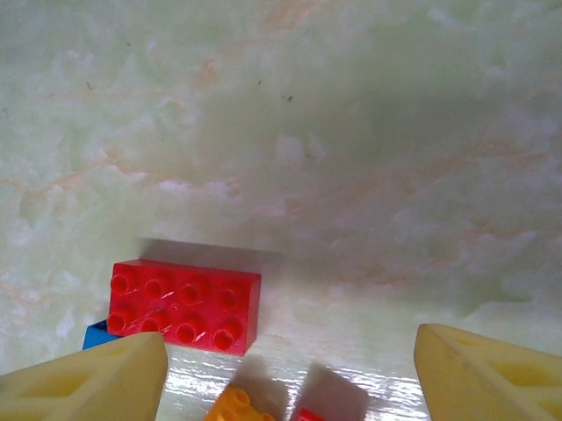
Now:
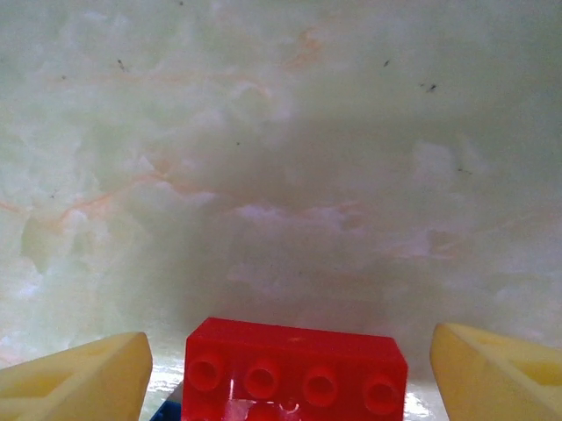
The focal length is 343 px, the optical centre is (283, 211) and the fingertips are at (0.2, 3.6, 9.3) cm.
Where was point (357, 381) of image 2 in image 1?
[214, 290]
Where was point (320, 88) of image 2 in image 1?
[215, 100]
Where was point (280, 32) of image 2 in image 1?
[191, 62]
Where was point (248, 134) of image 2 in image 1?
[168, 132]
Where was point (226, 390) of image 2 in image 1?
[133, 295]
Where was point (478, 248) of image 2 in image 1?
[319, 210]
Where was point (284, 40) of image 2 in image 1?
[194, 68]
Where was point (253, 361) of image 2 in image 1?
[150, 277]
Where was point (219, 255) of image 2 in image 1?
[148, 215]
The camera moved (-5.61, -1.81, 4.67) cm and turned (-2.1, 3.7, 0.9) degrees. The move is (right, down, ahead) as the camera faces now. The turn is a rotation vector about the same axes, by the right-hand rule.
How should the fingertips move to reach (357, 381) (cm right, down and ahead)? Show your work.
Same point in image 1: (214, 290)
Lens distortion: small
Corrected for the turn = (214, 290) rotated by (2.1, -3.7, -0.9) degrees = (192, 279)
Disparity in x = 192 − 357 = -165 px
Pixels from centre = 192 − 283 = -91 px
Depth = (focal length × move right − pixels from centre × move ahead) ÷ disparity = (343 × (-5.61) − (-91) × 4.67) ÷ (-165) = (-1924.23 − (-424.97)) ÷ (-165) = -1499.26 ÷ (-165) = 9.1 cm
Right of the camera = (x − centre x) × depth ÷ focal length = (357 − 283) × 9.1 ÷ 343 = 2.0 cm
Down from the camera = (y − centre y) × depth ÷ focal length = (381 − 211) × 9.1 ÷ 343 = 4.5 cm
From the fingertips = (right, down, depth) − fingertips = (2.0, 4.5, 9.1) − (0.2, 3.6, 9.3) = (1.8, 0.9, -0.2) cm
Between the fingers? yes
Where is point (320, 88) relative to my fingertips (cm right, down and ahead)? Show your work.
Same point in image 1: (215, 100)
Lens distortion: small
Corrected for the turn = (215, 100) rotated by (2.1, -3.7, -0.9) degrees = (189, 85)
Disparity in x = 189 − 320 = -131 px
Pixels from centre = 189 − 283 = -94 px
Depth = (focal length × move right − pixels from centre × move ahead) ÷ disparity = (343 × (-5.61) − (-94) × 4.67) ÷ (-131) = (-1924.23 − (-438.98)) ÷ (-131) = -1485.25 ÷ (-131) = 11.3 cm
Right of the camera = (x − centre x) × depth ÷ focal length = (320 − 283) × 11.3 ÷ 343 = 1.2 cm
Down from the camera = (y − centre y) × depth ÷ focal length = (88 − 211) × 11.3 ÷ 343 = -4.1 cm
From the fingertips = (right, down, depth) − fingertips = (1.2, -4.1, 11.3) − (0.2, 3.6, 9.3) = (1.0, -7.7, 2.0) cm
Between the fingers? no
